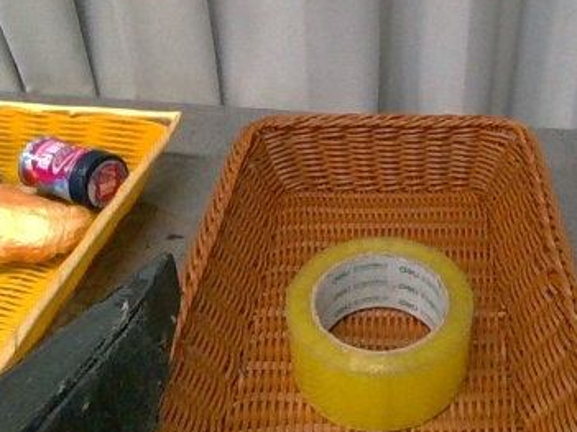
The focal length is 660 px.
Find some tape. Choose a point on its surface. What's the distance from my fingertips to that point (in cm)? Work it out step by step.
Where the fingertips would meet: at (433, 270), depth ≈ 10.0 cm
Tape: at (365, 390), depth ≈ 34.6 cm
Ahead = object depth − fingertip depth = 34.6 − 10.0 = 24.6 cm
Right of the fingertips ≈ -1.6 cm
Down from the fingertips ≈ 11.9 cm
Total distance = √(ahead² + right² + down²) = √(24.6² + (-1.6)² + 11.9²) = 27.4 cm
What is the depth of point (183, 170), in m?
0.61
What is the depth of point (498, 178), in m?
0.54
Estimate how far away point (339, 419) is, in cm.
36.7
